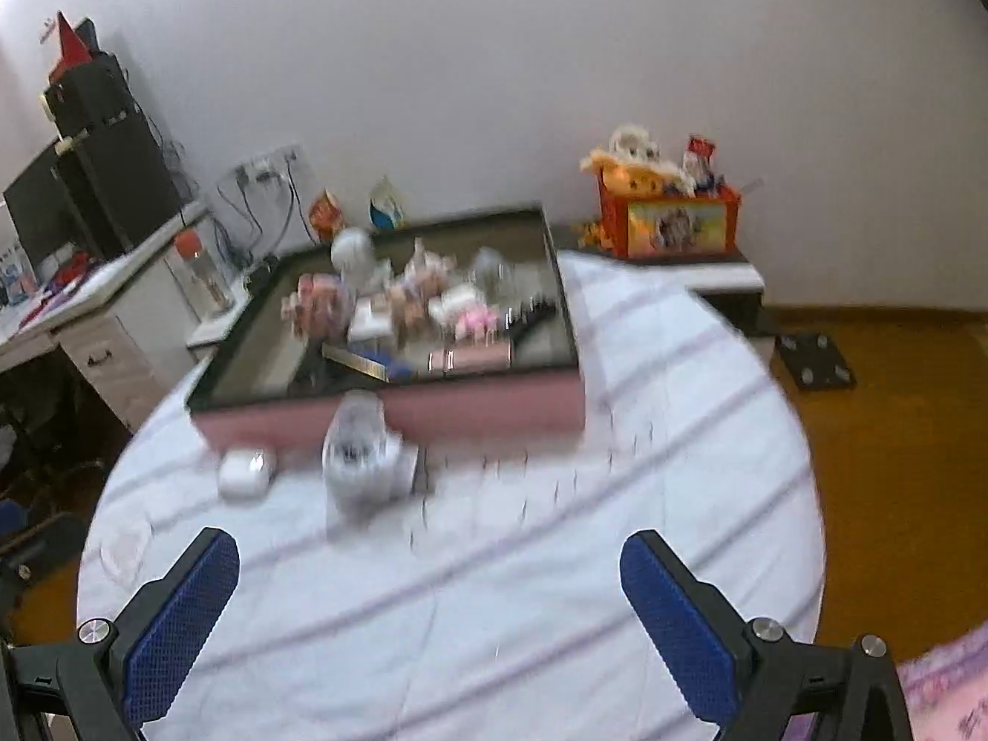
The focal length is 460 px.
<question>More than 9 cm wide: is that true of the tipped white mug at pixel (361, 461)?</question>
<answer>No</answer>
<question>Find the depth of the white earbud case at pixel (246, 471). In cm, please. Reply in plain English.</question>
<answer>The white earbud case at pixel (246, 471) sits 30.2 cm from the camera.</answer>
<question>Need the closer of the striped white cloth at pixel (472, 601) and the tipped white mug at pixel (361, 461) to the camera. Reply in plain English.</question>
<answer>The striped white cloth at pixel (472, 601) and the tipped white mug at pixel (361, 461) differ in depth, and the closer of them is the striped white cloth.</answer>
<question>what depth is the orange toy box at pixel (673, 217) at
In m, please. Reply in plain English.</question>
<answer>The orange toy box at pixel (673, 217) has a depth from the camera of 0.864 m.</answer>
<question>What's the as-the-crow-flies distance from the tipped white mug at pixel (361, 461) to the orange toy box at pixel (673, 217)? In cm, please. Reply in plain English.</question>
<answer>The distance from the tipped white mug at pixel (361, 461) to the orange toy box at pixel (673, 217) is 95.9 cm.</answer>
